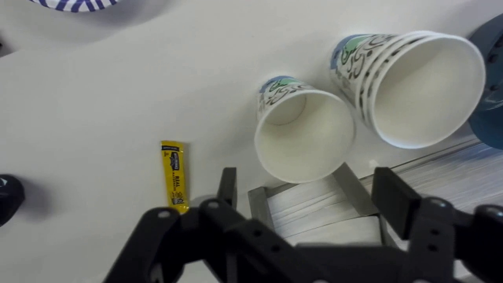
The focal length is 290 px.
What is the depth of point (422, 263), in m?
0.08
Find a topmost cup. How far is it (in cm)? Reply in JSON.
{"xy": [430, 92], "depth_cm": 24.7}
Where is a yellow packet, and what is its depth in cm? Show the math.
Position in the image: (174, 173)
Endpoints: (165, 177), (186, 175)
Span in pixels = sqrt((186 - 165)^2 + (177 - 175)^2) = 21 px
Actual span ≈ 2.7 cm
Depth = focal length * actual span / span in pixels = 290 * 2.7 / 21 = 37.3 cm
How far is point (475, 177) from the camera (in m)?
0.36
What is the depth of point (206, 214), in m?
0.11
